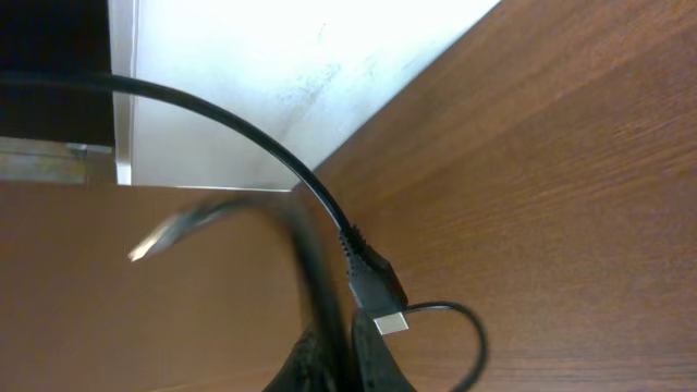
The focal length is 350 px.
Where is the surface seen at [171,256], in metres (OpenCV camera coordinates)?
(-0.377, 0.134, 0.762)

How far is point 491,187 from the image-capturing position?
0.413 meters

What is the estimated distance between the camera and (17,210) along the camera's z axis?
0.672m

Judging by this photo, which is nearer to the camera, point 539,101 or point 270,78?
point 539,101

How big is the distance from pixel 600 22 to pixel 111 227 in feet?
2.829

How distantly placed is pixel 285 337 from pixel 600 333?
64.8 centimetres

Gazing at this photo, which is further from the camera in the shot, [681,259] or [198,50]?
[198,50]

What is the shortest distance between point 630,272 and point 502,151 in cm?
16.9

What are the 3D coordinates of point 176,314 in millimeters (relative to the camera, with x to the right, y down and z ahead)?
(-348, 246, 725)

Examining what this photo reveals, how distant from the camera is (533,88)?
37.4 centimetres

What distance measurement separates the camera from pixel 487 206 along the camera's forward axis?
41.6 centimetres

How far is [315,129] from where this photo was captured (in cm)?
65.2

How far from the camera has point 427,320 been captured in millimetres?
488

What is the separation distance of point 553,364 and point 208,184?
749 millimetres

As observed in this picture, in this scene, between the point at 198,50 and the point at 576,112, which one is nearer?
the point at 576,112

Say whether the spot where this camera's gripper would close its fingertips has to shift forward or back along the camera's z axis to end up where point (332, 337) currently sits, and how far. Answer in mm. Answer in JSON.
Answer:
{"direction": "back", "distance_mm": 19}

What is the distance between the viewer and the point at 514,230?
0.385 meters

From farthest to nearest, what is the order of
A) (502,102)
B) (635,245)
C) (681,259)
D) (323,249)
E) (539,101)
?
(323,249)
(502,102)
(539,101)
(635,245)
(681,259)

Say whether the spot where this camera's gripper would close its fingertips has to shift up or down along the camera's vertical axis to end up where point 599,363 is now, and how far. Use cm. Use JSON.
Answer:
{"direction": "down", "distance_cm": 11.4}

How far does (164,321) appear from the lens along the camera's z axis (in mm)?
711

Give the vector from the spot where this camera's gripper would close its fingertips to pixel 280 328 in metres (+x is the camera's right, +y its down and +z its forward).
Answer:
(-0.149, 0.272, 0.714)

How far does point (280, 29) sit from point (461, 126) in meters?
0.254

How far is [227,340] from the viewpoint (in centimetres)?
74.9

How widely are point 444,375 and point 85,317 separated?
0.647m

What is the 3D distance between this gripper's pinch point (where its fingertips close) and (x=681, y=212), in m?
0.310

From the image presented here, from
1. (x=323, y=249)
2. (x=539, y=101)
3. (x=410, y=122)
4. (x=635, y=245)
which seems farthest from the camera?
(x=323, y=249)

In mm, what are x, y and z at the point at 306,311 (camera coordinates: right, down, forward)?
(-93, 282, 850)
